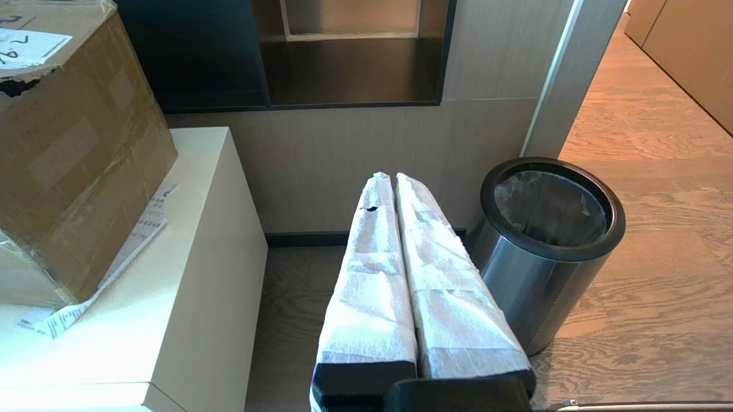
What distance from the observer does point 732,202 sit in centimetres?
105.5

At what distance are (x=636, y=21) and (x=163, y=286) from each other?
1993mm

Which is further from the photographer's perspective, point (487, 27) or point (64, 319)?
point (487, 27)

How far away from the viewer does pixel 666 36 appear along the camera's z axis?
149.1 centimetres

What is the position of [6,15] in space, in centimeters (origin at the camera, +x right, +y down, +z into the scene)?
(-33.0, -17.5, 35.9)

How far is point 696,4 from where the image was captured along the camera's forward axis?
1.358 m

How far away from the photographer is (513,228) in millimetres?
576

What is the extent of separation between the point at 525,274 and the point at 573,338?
13.11 inches

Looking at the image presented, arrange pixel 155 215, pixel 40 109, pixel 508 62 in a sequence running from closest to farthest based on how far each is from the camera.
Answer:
pixel 40 109, pixel 155 215, pixel 508 62

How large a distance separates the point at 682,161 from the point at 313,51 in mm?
1105

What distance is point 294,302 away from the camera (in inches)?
33.70

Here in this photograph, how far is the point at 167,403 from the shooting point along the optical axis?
0.364m

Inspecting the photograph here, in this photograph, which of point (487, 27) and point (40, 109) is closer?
point (40, 109)

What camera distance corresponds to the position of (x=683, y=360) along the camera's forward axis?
774 millimetres

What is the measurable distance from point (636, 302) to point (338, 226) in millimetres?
661

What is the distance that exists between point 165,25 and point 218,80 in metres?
0.104

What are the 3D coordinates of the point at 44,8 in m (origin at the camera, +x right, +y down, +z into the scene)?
(-0.309, -0.189, 0.375)

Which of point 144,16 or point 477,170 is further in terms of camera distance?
point 477,170

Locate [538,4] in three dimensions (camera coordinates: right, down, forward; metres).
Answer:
(0.240, -0.283, 0.562)

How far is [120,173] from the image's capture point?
1.319 ft

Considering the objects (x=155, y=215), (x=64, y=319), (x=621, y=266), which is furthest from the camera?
(x=621, y=266)

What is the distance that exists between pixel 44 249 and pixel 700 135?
1623mm

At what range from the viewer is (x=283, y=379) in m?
0.748
